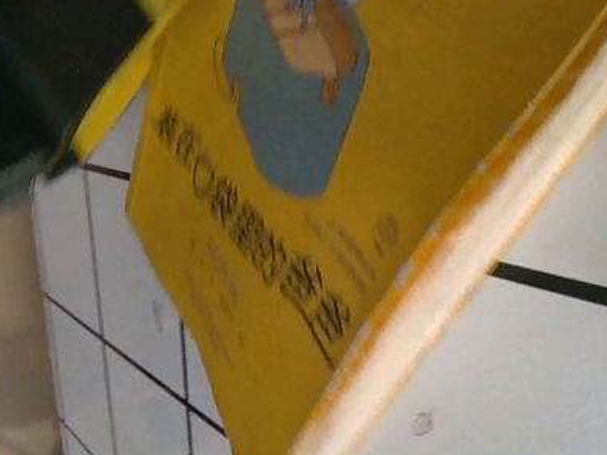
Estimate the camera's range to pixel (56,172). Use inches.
6.3 inches
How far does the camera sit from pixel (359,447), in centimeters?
18.9 centimeters
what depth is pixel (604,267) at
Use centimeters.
12.2 centimeters
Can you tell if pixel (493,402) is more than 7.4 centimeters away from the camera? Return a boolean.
True
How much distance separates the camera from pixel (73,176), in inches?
13.8 inches
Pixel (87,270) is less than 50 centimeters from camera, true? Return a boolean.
True
